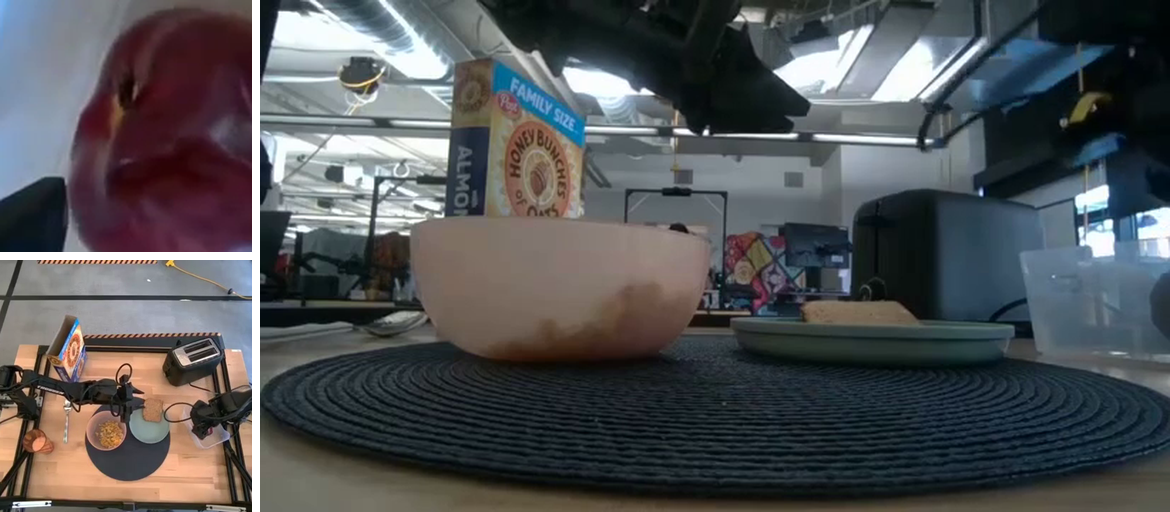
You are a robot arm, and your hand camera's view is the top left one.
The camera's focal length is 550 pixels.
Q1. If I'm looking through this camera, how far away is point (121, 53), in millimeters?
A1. It's about 126 millimeters away.

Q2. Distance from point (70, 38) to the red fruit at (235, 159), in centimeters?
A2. Roughly 9 centimeters in a straight line.

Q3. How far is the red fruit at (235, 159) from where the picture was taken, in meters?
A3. Somewhere near 0.11 meters.

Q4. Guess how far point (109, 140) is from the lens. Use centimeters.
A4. Point (109, 140) sits about 12 centimeters away.

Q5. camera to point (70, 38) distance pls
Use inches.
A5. 7 inches or so.

